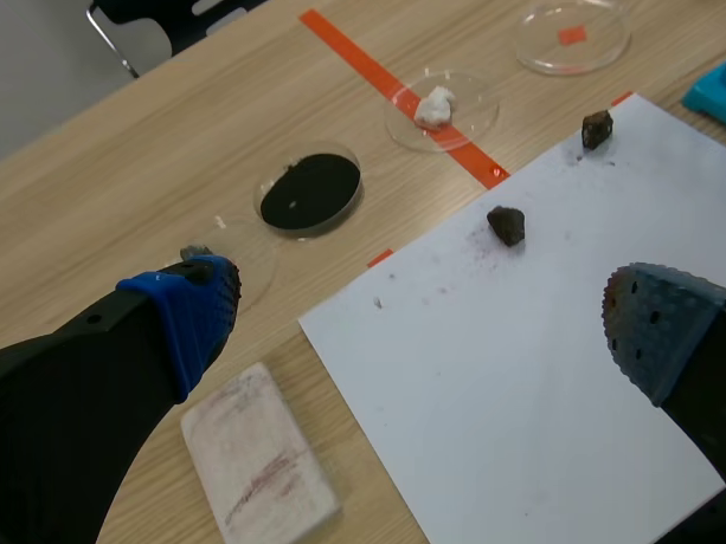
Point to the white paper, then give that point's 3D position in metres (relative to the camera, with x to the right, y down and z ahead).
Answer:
(519, 397), at (0.087, 0.071, 0.258)

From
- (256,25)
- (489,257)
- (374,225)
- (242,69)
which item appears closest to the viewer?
(489,257)

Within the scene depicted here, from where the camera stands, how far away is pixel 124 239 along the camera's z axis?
0.401 m

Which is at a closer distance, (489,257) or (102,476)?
(102,476)

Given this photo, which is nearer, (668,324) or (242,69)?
(668,324)

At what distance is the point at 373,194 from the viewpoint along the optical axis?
357 mm

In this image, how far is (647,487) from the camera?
22.2 cm

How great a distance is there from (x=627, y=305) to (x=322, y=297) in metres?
0.238

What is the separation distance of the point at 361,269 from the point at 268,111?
0.678 ft

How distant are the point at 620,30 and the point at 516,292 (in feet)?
0.851

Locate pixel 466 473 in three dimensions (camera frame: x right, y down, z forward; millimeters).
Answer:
(55, 108, 245)

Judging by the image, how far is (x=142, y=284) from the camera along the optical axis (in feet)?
0.300

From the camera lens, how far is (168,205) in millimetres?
409

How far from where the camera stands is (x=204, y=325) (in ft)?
0.342

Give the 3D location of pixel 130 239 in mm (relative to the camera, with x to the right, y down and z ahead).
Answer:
(-198, -28, 399)

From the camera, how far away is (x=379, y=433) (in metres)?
0.267

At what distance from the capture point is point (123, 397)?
8.1 cm

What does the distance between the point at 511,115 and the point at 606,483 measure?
0.266 metres
